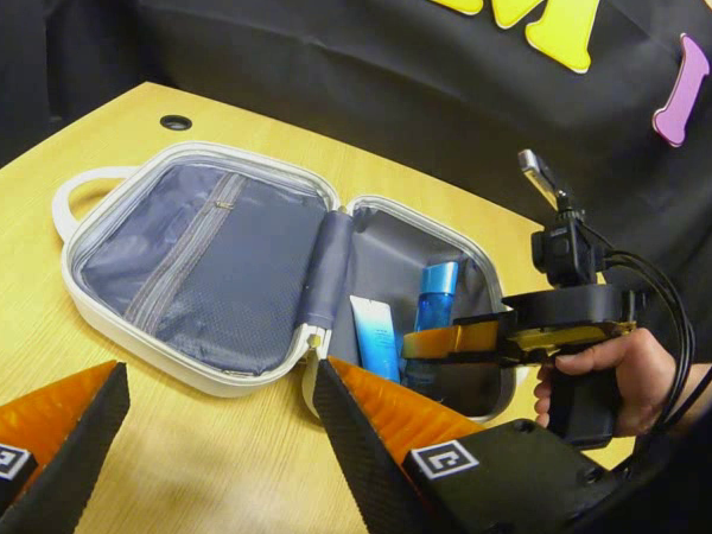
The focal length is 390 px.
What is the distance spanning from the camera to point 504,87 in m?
0.543

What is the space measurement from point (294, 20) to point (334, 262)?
458 millimetres

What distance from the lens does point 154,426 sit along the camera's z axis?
220 mm

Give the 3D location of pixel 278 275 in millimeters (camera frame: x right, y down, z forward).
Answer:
(-64, 9, 308)

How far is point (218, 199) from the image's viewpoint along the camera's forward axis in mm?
339

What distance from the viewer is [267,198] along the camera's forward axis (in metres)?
0.375

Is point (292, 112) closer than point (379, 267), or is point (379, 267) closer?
point (379, 267)

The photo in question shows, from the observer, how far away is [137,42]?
470 mm

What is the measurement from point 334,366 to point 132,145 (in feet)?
1.440

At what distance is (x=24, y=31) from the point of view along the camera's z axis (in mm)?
331

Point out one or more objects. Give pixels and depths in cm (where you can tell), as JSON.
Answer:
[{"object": "zipped mesh pocket", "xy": [197, 266]}, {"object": "white suitcase", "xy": [96, 313], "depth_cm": 19.7}, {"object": "bottle", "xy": [436, 290], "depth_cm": 35.2}, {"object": "tube", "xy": [376, 335], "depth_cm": 35.6}]

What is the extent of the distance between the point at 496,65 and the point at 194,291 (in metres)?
0.594

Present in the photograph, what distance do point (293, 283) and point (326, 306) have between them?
4.5cm

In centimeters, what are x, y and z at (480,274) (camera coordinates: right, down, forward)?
(15.6, 1.5, 45.5)

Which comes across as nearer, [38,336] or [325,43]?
[38,336]

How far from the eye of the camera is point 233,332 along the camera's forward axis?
250 millimetres

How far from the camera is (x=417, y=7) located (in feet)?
1.492

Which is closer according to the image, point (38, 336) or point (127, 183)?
point (38, 336)
